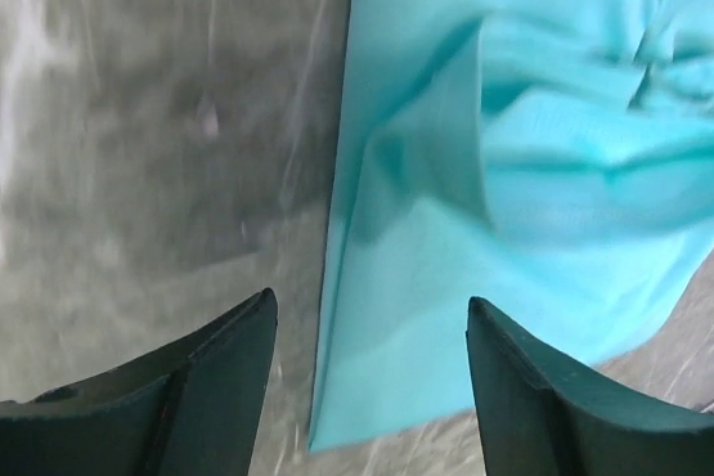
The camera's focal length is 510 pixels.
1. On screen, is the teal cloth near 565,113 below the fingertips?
no
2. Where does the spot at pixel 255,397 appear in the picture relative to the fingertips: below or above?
below
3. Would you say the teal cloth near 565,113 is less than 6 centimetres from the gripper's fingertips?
no
